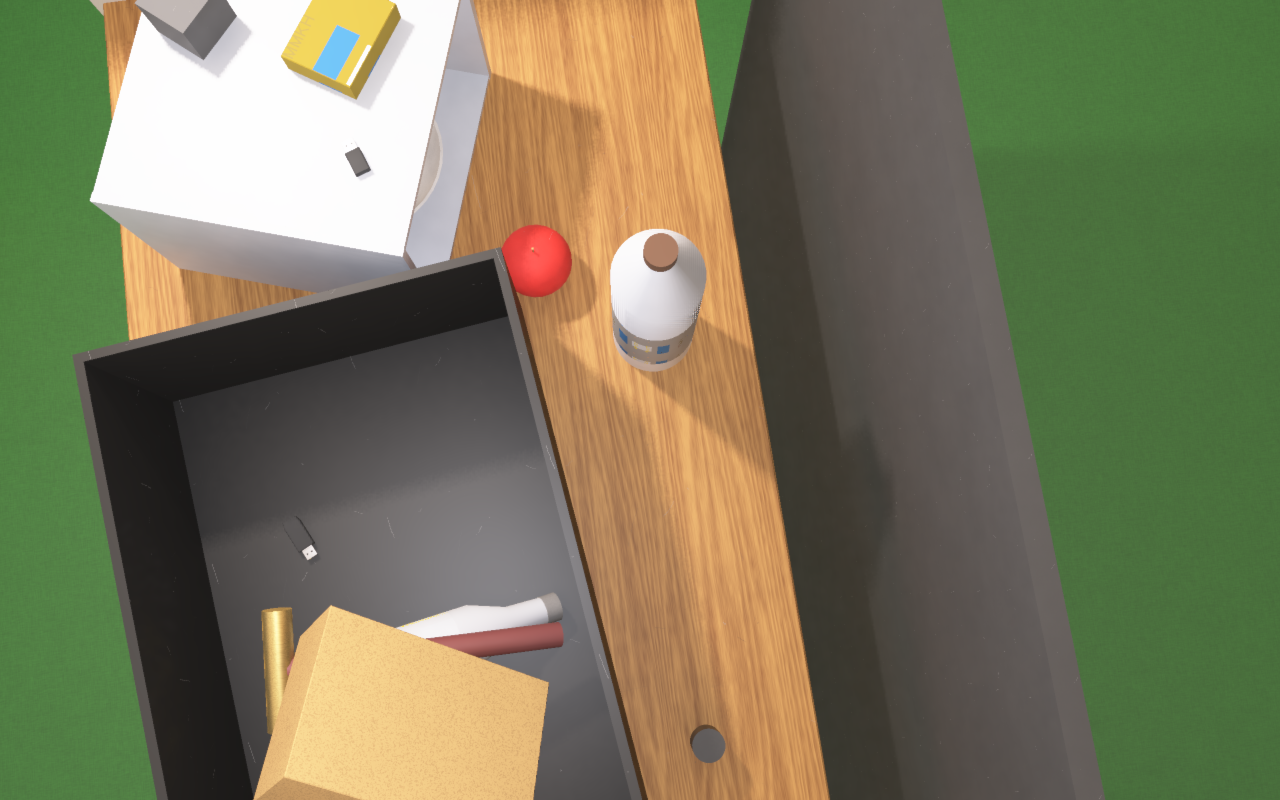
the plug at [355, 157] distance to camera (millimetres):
1109
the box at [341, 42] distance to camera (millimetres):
1107
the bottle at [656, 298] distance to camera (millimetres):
1059
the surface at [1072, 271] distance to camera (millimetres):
2247
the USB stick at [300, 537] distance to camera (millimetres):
1265
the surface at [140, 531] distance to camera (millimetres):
1114
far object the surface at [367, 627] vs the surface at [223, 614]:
surface at [223, 614]
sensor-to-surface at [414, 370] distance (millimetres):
1307
